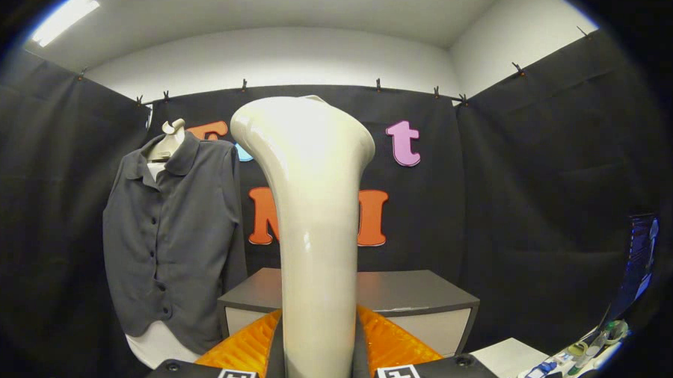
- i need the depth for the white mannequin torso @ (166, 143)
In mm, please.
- 600 mm
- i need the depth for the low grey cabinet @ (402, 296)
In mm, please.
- 503 mm
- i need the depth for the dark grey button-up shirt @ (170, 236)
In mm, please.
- 512 mm
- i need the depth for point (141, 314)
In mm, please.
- 430 mm
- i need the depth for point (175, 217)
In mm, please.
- 528 mm
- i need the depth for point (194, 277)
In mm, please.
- 488 mm
